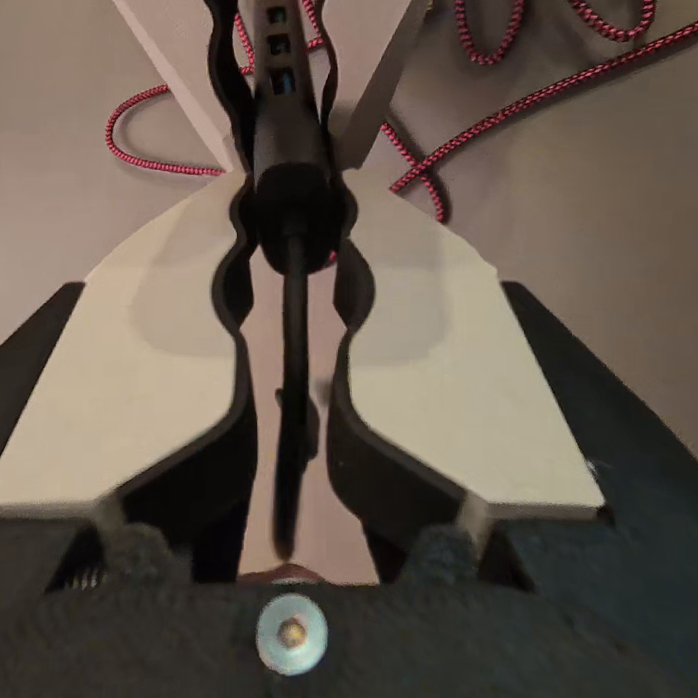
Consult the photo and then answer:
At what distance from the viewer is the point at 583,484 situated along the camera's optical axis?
7.1 cm

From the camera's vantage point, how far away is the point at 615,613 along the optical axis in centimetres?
6.2

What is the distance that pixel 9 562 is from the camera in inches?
2.38

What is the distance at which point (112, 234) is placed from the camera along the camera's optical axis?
0.287m

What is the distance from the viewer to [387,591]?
0.190 feet

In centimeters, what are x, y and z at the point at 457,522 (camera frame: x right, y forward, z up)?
(1.1, 6.9, -1.7)

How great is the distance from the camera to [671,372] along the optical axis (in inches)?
7.92

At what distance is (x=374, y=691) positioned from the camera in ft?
0.173

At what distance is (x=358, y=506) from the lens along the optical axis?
8.1 cm

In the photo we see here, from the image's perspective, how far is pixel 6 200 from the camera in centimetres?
31.7
